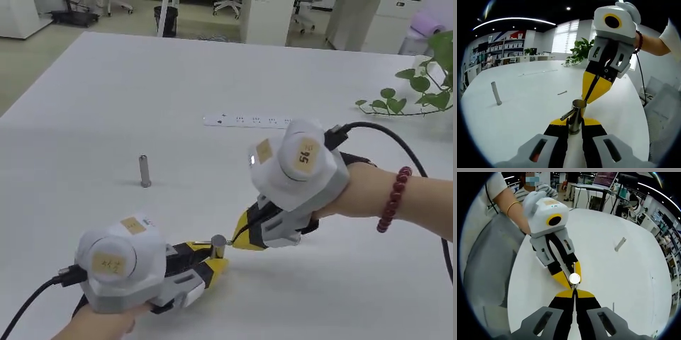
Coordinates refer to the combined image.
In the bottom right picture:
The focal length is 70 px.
**Question:** Distance of the short upright metal pin near (574, 277) from the lens (mm)?
**Answer:** ~126 millimetres.

**Question:** Give the depth of the point at (599, 281) relative to the camera. I need it in mm.
**Answer:** ~183 millimetres.

**Question:** Need depth of the thin cotter pin near (575, 267) from the camera. I need it in mm.
**Answer:** ~152 millimetres.

**Question:** Checking: how far is the point at (602, 302) from my camera right now (mm)?
**Answer:** ~153 millimetres.

